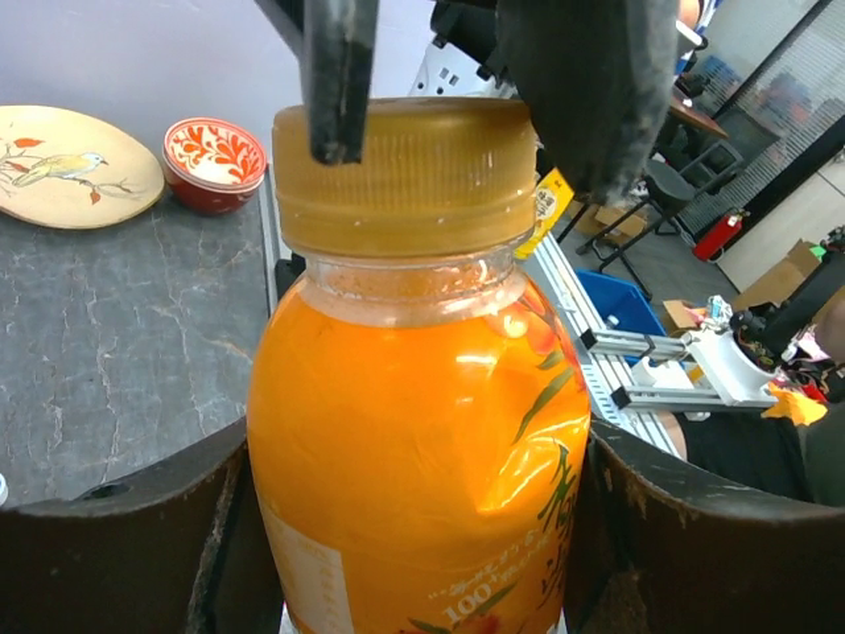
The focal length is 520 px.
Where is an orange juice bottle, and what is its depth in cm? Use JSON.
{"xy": [417, 410], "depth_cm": 7.0}
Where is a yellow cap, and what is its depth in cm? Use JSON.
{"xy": [441, 185], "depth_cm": 6.3}
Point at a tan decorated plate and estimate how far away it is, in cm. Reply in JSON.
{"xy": [74, 172], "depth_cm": 57.6}
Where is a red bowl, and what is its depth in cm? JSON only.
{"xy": [215, 161], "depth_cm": 64.8}
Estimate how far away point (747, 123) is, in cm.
354.5
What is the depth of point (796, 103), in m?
3.319
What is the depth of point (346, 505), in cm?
7.2
